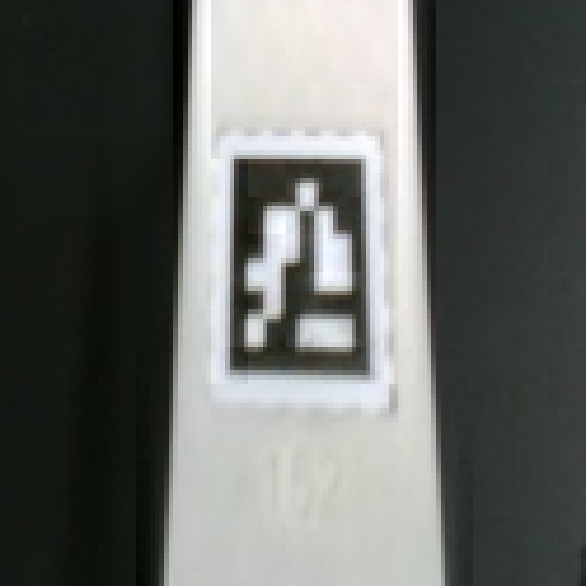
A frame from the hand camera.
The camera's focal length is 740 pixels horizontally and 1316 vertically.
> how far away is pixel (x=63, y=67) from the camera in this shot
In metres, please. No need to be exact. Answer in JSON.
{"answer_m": 0.16}
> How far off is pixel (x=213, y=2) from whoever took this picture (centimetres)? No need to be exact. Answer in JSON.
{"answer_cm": 12}
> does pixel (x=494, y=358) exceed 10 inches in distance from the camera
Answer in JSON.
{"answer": false}
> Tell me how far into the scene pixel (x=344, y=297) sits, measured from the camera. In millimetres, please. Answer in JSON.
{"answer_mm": 107}
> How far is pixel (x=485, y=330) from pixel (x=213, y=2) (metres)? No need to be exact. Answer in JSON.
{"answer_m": 0.06}
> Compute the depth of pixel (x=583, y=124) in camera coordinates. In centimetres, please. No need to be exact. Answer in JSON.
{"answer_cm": 16}
